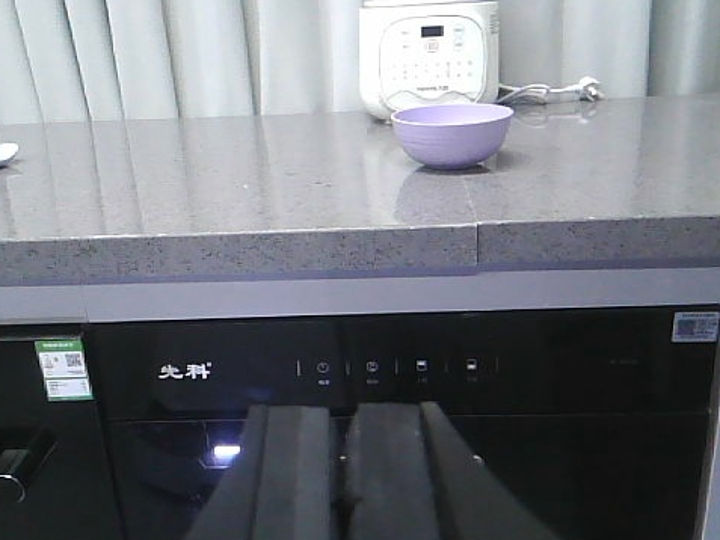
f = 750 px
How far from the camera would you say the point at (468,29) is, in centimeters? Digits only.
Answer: 102.8
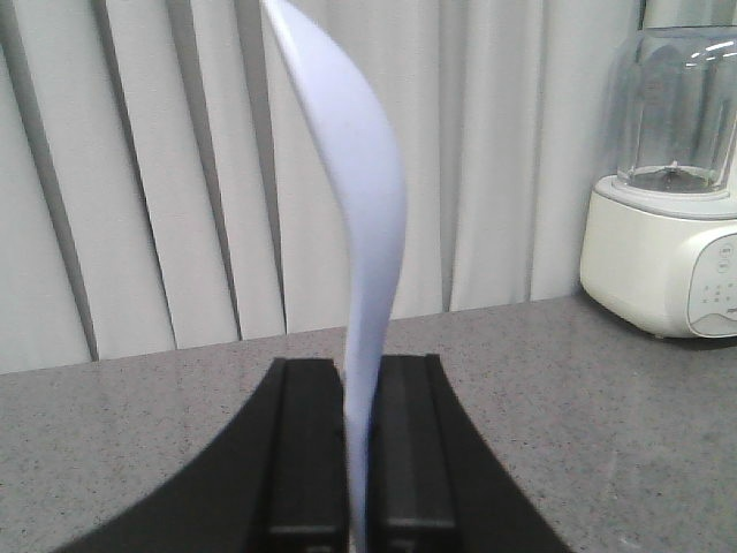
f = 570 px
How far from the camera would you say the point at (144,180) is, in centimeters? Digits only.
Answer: 65.3
